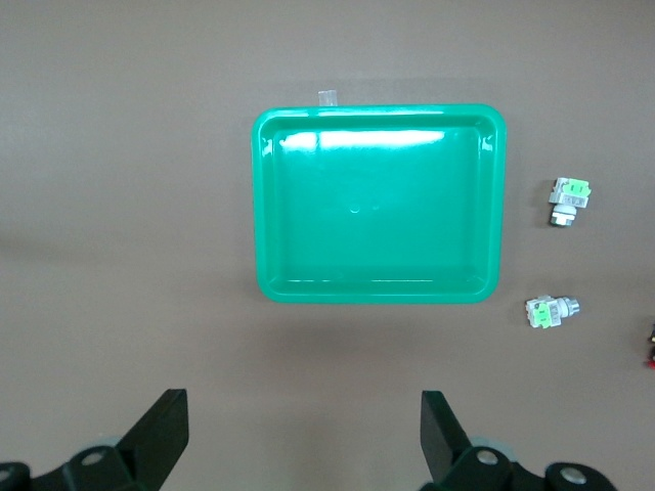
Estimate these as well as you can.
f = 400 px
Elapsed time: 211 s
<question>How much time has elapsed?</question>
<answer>211 seconds have elapsed.</answer>
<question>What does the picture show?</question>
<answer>An empty green tray sits on a plain greyish surface with two small white and green connector-like parts to its right, and black gripper fingers at the bottom edge.</answer>
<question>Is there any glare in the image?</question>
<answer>Yes, a bright reflection shows near the top of the tray's inside.</answer>
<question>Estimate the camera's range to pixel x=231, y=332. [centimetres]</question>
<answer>61 centimetres</answer>
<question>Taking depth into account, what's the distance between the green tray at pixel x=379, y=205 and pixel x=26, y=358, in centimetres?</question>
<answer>61 centimetres</answer>
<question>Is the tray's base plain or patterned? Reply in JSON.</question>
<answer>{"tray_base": "plain"}</answer>
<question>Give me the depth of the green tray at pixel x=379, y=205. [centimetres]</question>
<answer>56 centimetres</answer>
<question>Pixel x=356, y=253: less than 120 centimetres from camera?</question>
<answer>Yes</answer>
